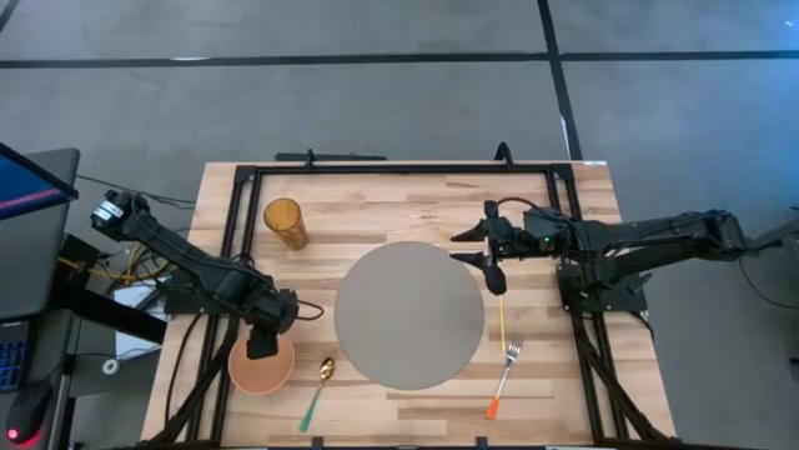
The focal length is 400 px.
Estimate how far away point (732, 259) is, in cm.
70.9
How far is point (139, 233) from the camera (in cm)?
67.3
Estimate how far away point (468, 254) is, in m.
0.803
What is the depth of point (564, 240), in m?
0.728
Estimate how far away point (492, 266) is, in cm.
75.8
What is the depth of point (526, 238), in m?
0.769
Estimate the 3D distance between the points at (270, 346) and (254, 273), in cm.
17.9
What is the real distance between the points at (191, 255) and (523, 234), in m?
0.612
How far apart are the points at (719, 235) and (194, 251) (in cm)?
93.5
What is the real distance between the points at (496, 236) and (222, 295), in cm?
49.7
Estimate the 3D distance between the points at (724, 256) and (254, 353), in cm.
90.0
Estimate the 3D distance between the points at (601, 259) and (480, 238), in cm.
28.8
